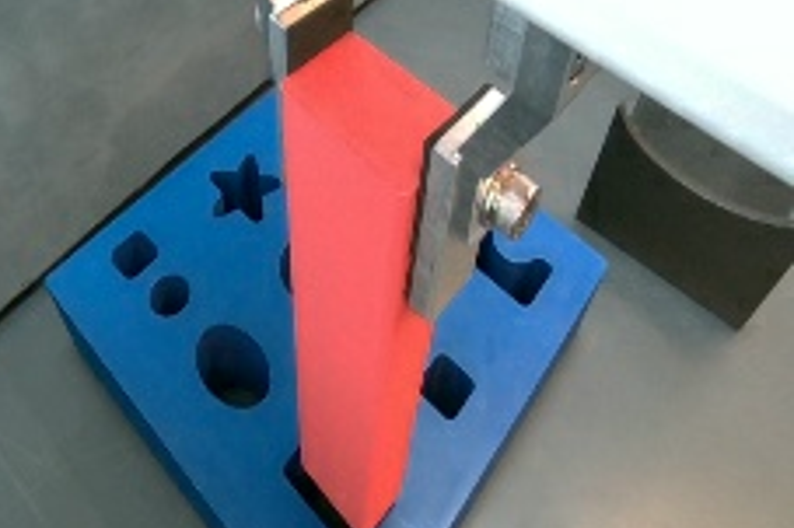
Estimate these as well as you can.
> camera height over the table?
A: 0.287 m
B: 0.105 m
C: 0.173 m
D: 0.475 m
A
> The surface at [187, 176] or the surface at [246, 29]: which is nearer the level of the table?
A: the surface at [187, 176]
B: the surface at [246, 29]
B
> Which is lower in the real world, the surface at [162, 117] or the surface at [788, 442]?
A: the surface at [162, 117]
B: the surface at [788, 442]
B
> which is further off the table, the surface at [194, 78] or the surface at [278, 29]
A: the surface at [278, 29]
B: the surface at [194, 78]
A
